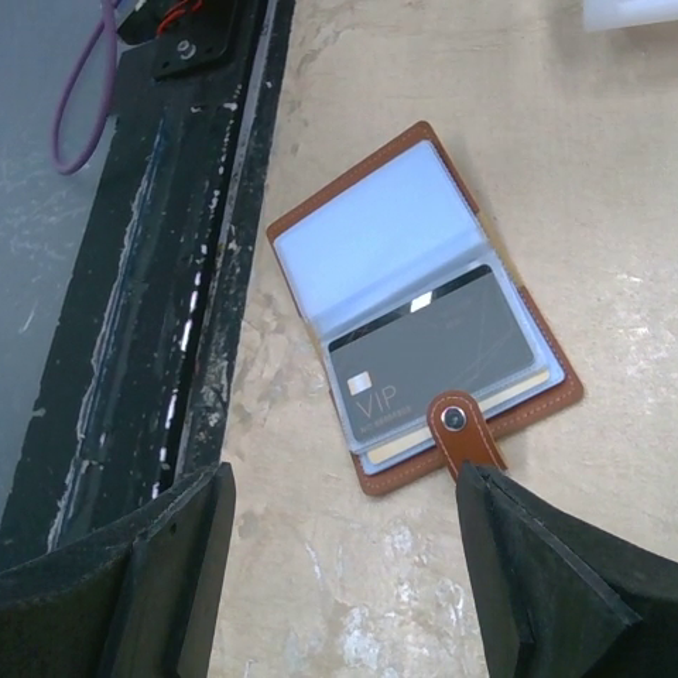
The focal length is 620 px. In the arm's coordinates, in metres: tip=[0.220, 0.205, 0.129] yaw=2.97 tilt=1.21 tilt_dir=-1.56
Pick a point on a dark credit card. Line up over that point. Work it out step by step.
Dark credit card: pixel (445, 345)
Spot straight below the gripper: (474, 506)
Error right in the image ≈ -0.006 m
Error up in the image ≈ 0.069 m
Image right, in the arm's axes = (cos(yaw), sin(yaw)) = (cos(2.97), sin(2.97)) = (-0.985, 0.171)
Image up, in the arm's axes = (-sin(yaw), cos(yaw)) = (-0.171, -0.985)
Move = error right · image right + error up · image up = -0.006 · (-0.985, 0.171) + 0.069 · (-0.171, -0.985) = (-0.006, -0.069) m
New position = tip + move = (0.220, 0.205) + (-0.006, -0.069) = (0.214, 0.136) m
Distance to move = √((-0.006)² + (-0.069)²) = 0.069 m
Lined up already (within 0.02 m)? 0.069 ≥ 0.02, so no
